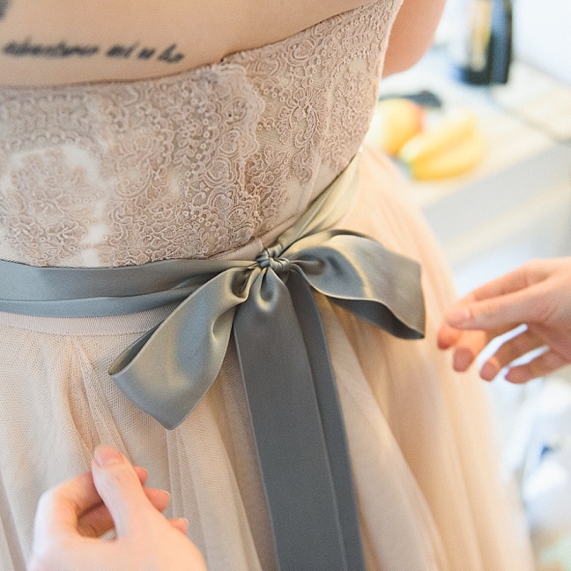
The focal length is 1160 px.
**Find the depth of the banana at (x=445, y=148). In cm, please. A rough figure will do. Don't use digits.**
Two hundred five centimetres

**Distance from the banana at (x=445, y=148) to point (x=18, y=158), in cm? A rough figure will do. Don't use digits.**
One hundred ten centimetres

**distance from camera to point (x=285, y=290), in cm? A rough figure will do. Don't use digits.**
One hundred twenty-four centimetres

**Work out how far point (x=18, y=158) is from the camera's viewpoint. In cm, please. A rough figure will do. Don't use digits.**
One hundred eleven centimetres

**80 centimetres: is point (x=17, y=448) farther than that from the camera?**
Yep

